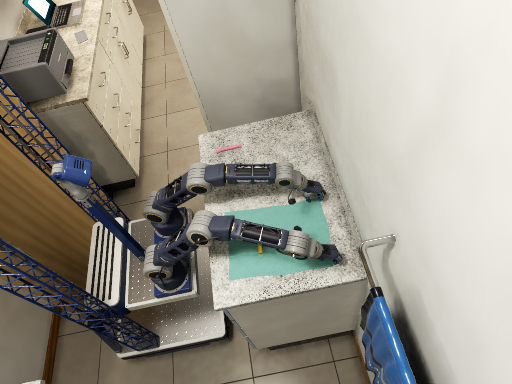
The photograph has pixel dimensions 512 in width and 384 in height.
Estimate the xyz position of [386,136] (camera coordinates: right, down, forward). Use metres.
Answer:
(0.301, -0.128, 0.842)

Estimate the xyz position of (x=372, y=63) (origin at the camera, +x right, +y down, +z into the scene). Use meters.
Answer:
(0.264, -0.292, 0.828)

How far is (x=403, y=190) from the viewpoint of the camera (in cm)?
81.0

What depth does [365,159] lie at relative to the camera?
1.054m

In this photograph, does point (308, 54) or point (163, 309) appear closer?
point (308, 54)

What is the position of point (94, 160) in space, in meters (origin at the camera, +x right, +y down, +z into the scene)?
(-1.137, -0.222, 2.568)

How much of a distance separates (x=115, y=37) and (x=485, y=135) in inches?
118.41

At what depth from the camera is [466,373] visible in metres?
0.693

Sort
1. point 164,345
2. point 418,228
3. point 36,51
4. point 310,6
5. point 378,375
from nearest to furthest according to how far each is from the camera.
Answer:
point 418,228 < point 378,375 < point 310,6 < point 164,345 < point 36,51

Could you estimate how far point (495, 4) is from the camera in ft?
1.335

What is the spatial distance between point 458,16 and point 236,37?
137.9 cm

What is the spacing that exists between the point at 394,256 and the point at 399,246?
71 mm

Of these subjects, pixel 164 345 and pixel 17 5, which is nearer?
pixel 164 345

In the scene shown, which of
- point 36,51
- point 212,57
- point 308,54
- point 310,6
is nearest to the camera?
point 310,6

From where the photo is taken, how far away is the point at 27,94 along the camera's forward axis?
213.1 centimetres

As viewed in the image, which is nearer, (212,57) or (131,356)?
(212,57)

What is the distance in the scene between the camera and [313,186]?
4.612 ft

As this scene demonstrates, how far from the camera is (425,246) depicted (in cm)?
75.5

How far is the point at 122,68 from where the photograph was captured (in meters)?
2.967

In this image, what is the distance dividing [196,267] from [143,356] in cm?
77.6

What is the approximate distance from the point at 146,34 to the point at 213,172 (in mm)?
3390

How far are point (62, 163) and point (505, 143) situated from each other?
117.4 centimetres

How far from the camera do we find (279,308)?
56.93 inches
